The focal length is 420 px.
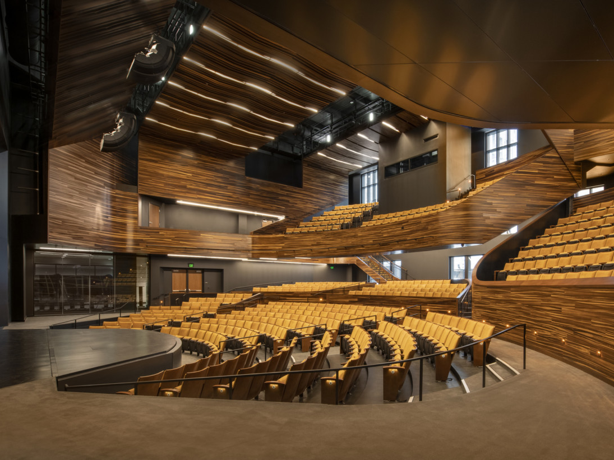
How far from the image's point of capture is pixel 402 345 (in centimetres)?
444

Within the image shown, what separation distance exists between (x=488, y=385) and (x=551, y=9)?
2.87m

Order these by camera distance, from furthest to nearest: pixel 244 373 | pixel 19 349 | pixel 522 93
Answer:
1. pixel 19 349
2. pixel 244 373
3. pixel 522 93

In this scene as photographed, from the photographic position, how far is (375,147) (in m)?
13.7

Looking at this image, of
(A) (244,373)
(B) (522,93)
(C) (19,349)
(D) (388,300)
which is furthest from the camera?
(D) (388,300)

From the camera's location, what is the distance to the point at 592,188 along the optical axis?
8709 millimetres

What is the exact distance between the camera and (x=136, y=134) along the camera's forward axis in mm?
11559

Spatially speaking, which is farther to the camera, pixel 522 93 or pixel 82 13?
pixel 82 13

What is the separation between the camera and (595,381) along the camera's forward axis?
3063 mm

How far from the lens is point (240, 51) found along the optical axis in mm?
7968

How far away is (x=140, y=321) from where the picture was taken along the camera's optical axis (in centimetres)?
868

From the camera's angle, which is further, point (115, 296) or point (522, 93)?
point (115, 296)

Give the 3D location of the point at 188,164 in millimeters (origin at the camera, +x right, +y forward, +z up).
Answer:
(-3305, 12459, 1858)

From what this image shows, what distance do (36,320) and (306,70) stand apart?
7.44 m

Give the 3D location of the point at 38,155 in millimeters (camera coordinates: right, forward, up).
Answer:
(-5245, 9035, 1474)

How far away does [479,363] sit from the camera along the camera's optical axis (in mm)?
4215

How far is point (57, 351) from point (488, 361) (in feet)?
14.6

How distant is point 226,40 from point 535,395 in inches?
286

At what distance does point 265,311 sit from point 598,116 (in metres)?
7.59

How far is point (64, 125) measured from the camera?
8.12 m

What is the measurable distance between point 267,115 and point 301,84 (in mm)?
1794

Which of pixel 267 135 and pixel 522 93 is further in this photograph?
pixel 267 135

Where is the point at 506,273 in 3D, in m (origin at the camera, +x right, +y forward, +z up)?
(3.00, 6.07, -0.66)
